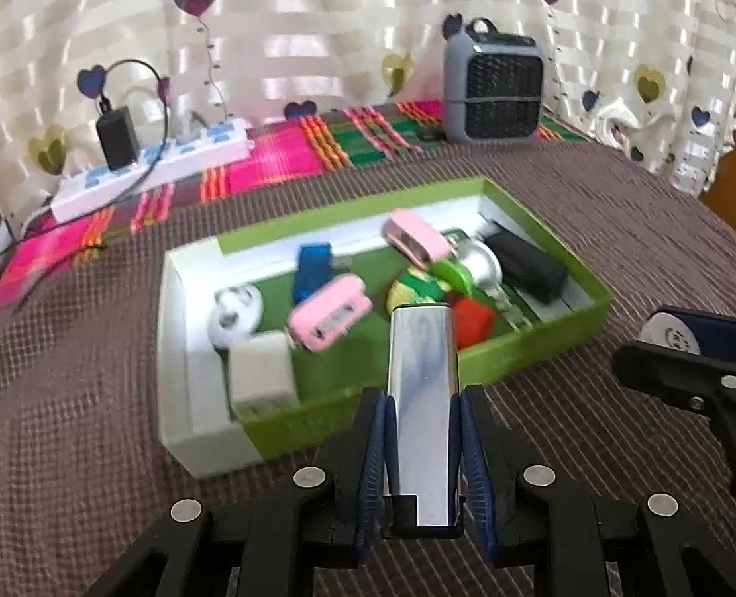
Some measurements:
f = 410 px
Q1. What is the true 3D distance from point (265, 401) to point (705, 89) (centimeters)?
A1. 93.2 centimeters

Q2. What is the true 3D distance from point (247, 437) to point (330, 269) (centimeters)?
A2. 12.7 centimeters

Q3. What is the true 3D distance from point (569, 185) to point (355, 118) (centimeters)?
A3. 28.5 centimeters

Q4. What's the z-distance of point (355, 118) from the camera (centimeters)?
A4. 49.6 centimeters

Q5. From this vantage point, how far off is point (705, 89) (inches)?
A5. 20.9 inches

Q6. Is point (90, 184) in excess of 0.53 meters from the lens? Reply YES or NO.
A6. NO

